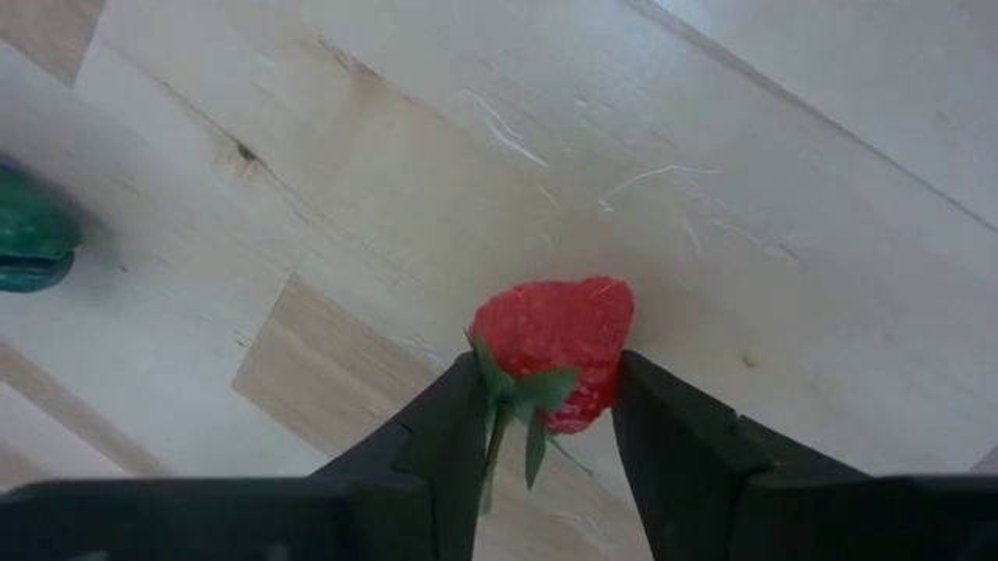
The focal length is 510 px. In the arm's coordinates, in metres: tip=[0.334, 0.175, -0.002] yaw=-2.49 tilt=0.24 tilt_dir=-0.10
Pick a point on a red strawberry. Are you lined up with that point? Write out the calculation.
Red strawberry: pixel (557, 346)
Going straight down, the gripper lands at: (549, 369)
Offset right in the image ~ 0.002 m
Offset up in the image ~ 0.010 m
Image right, in the arm's axes = (cos(yaw), sin(yaw)) = (cos(-2.49), sin(-2.49)) = (-0.795, -0.606)
Image up, in the arm's axes = (-sin(yaw), cos(yaw)) = (0.606, -0.795)
Move = offset right * image right + offset up * image up = 0.002 * (-0.795, -0.606) + 0.010 * (0.606, -0.795) = (0.004, -0.009) m
Target = tip + move = (0.334, 0.175) + (0.004, -0.009) = (0.338, 0.166) m
Length of the move = sqrt(0.004**2 + (-0.009)**2) = 0.010 m
Lined up (within 0.02 m)? 0.010 < 0.02, so yes
